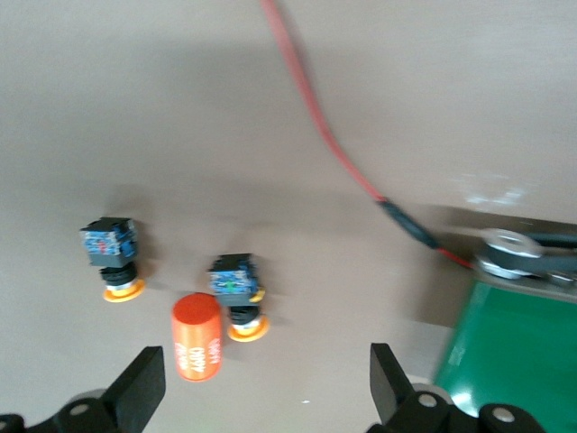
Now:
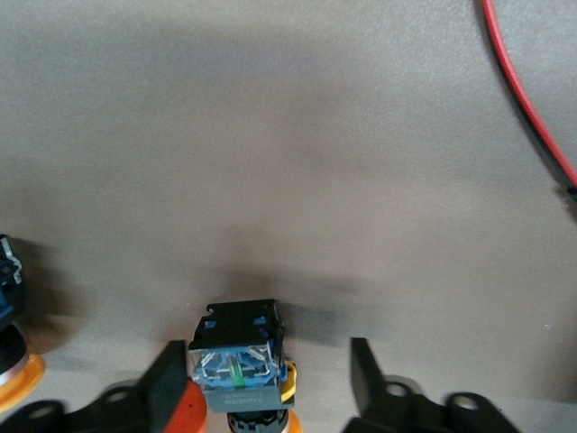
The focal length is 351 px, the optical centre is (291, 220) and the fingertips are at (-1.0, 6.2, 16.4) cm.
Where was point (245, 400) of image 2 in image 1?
[233, 299]
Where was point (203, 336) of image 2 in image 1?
[215, 267]
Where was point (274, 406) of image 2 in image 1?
[248, 303]
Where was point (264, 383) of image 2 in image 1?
[242, 291]
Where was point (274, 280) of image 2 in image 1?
[251, 243]
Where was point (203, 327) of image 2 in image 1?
[216, 264]
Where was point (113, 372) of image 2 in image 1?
[176, 291]
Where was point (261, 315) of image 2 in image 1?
[242, 259]
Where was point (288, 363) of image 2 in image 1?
[261, 287]
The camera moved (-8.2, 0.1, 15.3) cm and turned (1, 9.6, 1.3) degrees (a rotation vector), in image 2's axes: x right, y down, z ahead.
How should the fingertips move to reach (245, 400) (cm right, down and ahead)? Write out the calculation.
Match in image 1: (233, 299)
Lens distortion: small
Without the rotation = (233, 299) rotated by (-1, -9.6, -1.3) degrees = (172, 311)
Shift in y = 311 - 400 = -89 px
Pixels from centre = 311 - 220 = 91 px
Depth = (focal length · move down - pixels from centre · move ahead) / shift = (351 · 0.1 - 91 · 15.3) / (-89) = (35.1 - 1392.3) / (-89) = -1357.2 / (-89) = 15.2 cm
Right of the camera = (x - centre x) · depth / focal length = (245 - 291) · 15.2 / 351 = -2.0 cm
Down from the camera = (y - centre y) · depth / focal length = (400 - 220) · 15.2 / 351 = 7.8 cm
From the fingertips = (right, down, depth) - fingertips = (-2.0, 7.8, 15.2) - (-1.0, 6.2, 16.4) = (-1.0, 1.6, -1.2) cm
Between the fingers? maybe
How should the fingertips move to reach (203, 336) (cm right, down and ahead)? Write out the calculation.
Match in image 1: (215, 267)
Lens distortion: small
Without the rotation = (215, 267) rotated by (-1, -9.6, -1.3) degrees = (151, 278)
Shift in y = 278 - 336 = -58 px
Pixels from centre = 278 - 220 = 58 px
Depth = (focal length · move down - pixels from centre · move ahead) / shift = (351 · 0.1 - 58 · 15.3) / (-58) = (35.1 - 887.4) / (-58) = -852.3 / (-58) = 14.7 cm
Right of the camera = (x - centre x) · depth / focal length = (203 - 291) · 14.7 / 351 = -3.7 cm
Down from the camera = (y - centre y) · depth / focal length = (336 - 220) · 14.7 / 351 = 4.9 cm
From the fingertips = (right, down, depth) - fingertips = (-3.7, 4.9, 14.7) - (-1.0, 6.2, 16.4) = (-2.7, -1.3, -1.7) cm
Between the fingers? maybe
